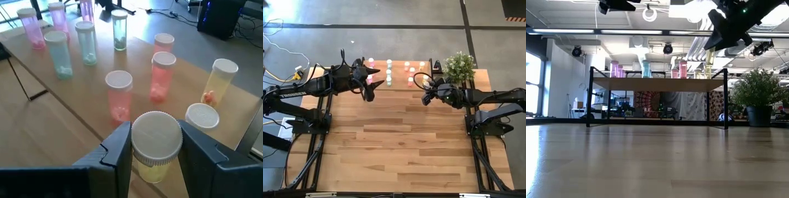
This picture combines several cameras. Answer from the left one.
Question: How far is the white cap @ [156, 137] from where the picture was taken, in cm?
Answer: 8.9

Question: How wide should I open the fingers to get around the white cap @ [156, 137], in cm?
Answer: 2.5

